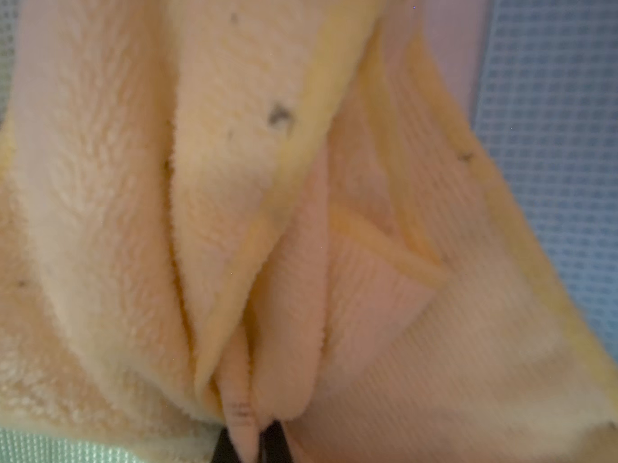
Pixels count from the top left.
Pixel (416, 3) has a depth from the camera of 7.5cm.
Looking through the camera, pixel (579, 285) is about 8.7cm away.
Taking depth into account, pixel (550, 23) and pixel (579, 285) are 5.8cm apart.
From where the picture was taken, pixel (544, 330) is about 8.6cm away.
